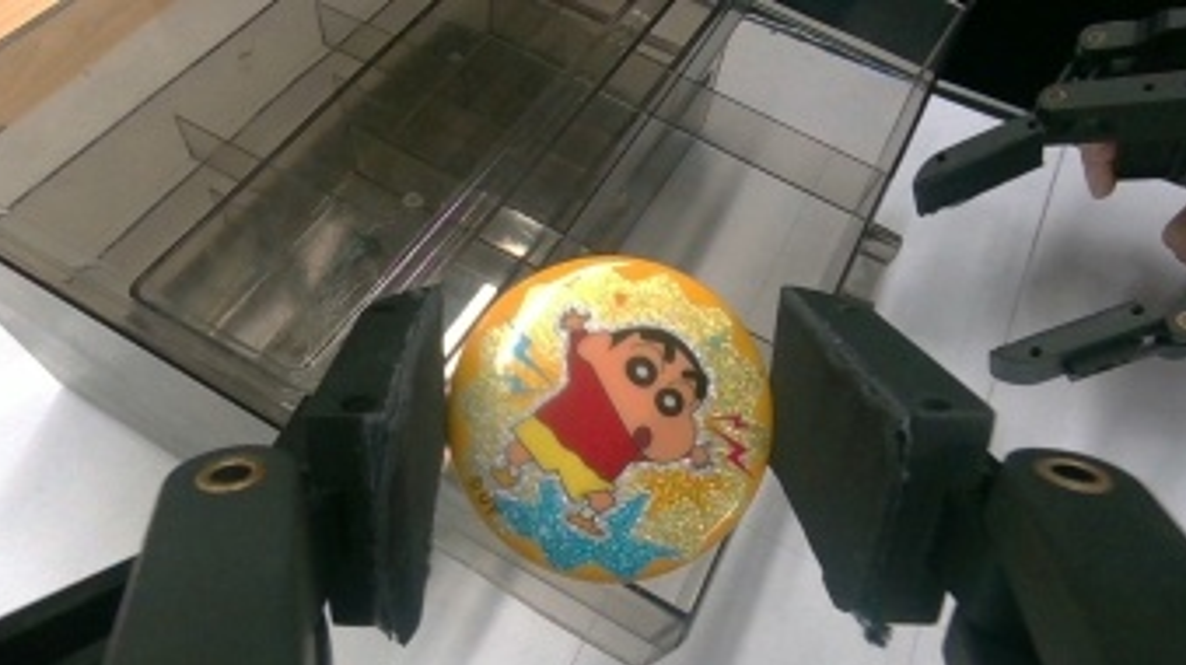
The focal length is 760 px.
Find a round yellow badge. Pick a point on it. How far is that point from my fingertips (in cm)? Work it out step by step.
Where the fingertips would meet: at (593, 387), depth ~ 10.8 cm
Round yellow badge: at (606, 425), depth ~ 9.3 cm
Ahead = object depth - fingertip depth = 9.3 - 10.8 = -1.5 cm
Right of the fingertips ~ 0.1 cm
Down from the fingertips ~ 0.5 cm
Total distance = sqrt(ahead**2 + right**2 + down**2) = sqrt((-1.5)**2 + 0.1**2 + 0.5**2) = 1.6 cm
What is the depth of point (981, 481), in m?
0.077
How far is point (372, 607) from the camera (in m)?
0.081
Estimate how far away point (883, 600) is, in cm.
8.2
